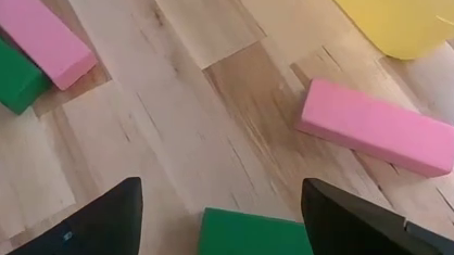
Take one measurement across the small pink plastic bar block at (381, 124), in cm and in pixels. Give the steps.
Actual span ≈ 2.6 cm
Endpoints: (371, 154), (389, 104)
Apparent span = sqrt((389 - 371)^2 + (154 - 104)^2) = 53 px
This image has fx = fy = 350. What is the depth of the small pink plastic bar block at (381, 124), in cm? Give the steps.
Distance from the camera = focal length * actual span / apparent span = 350 * 2.6 / 53 = 17.2 cm
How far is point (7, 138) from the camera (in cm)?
17.7
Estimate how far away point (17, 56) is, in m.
0.175
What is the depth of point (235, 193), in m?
0.172
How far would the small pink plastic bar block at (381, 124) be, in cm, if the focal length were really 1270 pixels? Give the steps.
Distance from the camera = focal length * actual span / apparent span = 1270 * 2.6 / 53 = 62.3 cm
